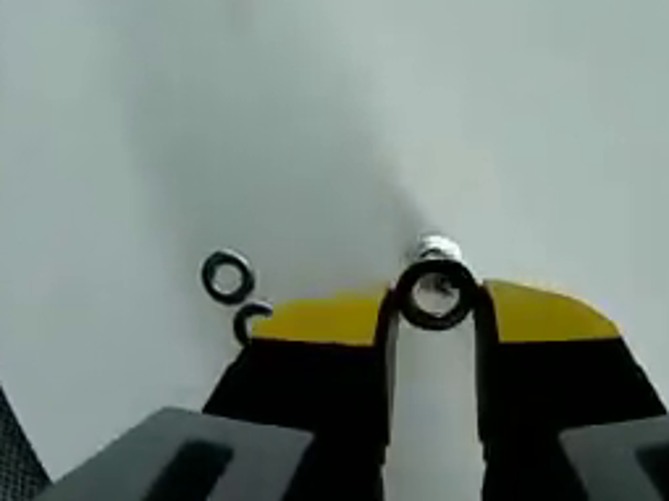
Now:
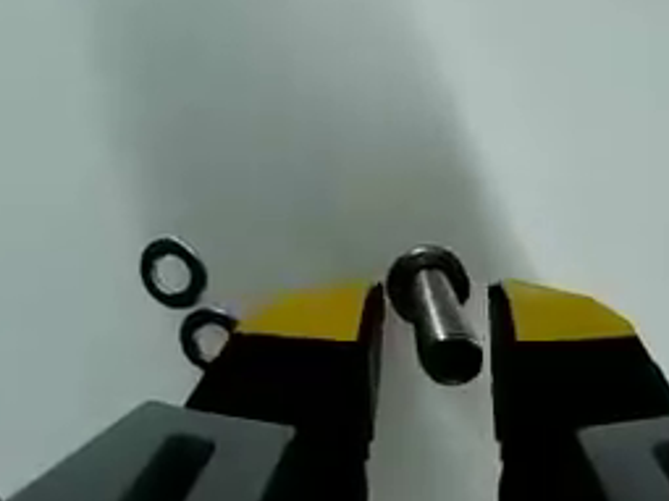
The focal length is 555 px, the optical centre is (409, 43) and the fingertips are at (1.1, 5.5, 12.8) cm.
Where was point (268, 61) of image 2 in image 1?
[295, 123]
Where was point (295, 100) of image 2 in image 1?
[317, 151]
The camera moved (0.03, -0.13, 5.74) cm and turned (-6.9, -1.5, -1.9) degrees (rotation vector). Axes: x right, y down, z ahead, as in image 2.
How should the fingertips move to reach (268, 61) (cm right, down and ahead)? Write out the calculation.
Match in image 1: (295, 123)
Lens distortion: small
Corrected for the turn = (295, 123) rotated by (6.9, 1.5, 1.9) degrees = (310, 52)
Shift in x = 310 - 268 = 42 px
Pixels from centre = 310 - 409 = -99 px
Depth = (focal length * move right - pixels from centre * move ahead) / shift = (555 * 0.03 - (-99) * 5.74) / 42 = (16.65 - (-568.26)) / 42 = 584.91 / 42 = 13.9 cm
Right of the camera = (x - centre x) * depth / focal length = (268 - 409) * 13.9 / 555 = -3.5 cm
Down from the camera = (y - centre y) * depth / focal length = (61 - 43) * 13.9 / 555 = 0.5 cm
Offset = (right, down, depth) - fingertips = (-3.5, 0.5, 13.9) - (1.1, 5.5, 12.8) = (-4.6, -5.0, 1.1) cm
Between the fingers? no
